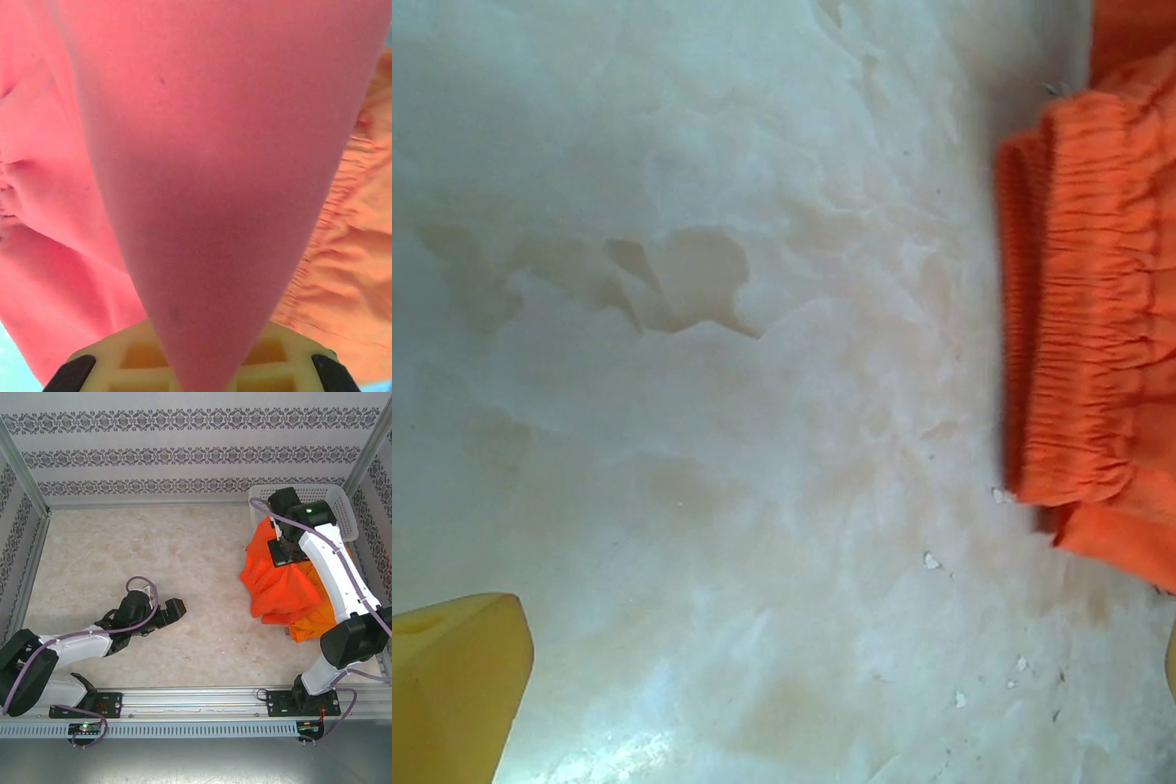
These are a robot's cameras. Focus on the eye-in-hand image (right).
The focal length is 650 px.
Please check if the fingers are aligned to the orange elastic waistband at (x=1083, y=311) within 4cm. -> nope
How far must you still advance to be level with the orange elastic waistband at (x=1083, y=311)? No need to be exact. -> Close to 17cm.
